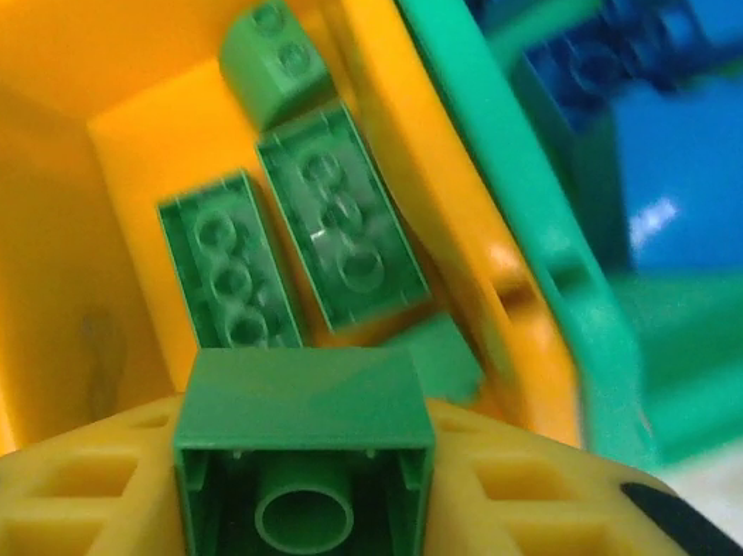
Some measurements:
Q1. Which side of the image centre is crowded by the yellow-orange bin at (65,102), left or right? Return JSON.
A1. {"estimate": "left"}

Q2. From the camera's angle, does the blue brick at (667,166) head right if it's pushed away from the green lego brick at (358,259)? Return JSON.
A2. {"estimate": "yes"}

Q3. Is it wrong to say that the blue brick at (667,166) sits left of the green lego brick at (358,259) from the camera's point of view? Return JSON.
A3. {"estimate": "yes"}

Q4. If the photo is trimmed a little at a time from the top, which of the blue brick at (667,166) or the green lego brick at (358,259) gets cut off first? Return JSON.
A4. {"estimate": "the blue brick"}

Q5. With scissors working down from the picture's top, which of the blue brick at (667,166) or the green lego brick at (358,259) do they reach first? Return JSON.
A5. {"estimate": "the blue brick"}

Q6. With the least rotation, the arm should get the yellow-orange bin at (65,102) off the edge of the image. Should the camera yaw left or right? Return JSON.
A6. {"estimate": "right"}

